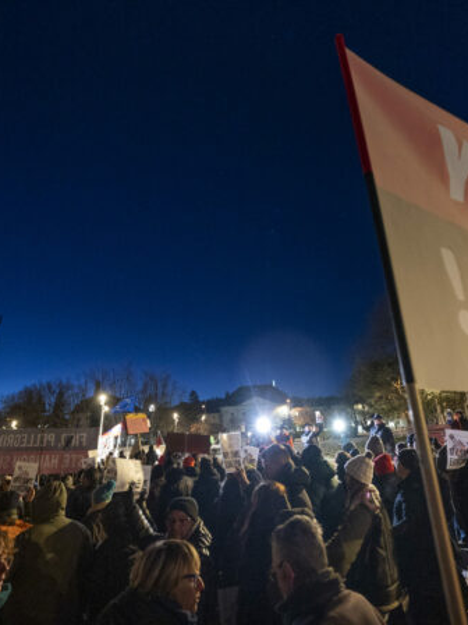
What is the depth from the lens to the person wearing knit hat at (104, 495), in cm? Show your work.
Edge pixels: (109, 480), (95, 511)
True size across the view ≈ 39.8 cm
Apparent size = √((109 − 95)² + (511 − 480)²) = 34 px
Focal length ≈ 390 px
Depth = focal length × true size ÷ apparent size = 390 × 39.8 ÷ 34 = 456.5 cm
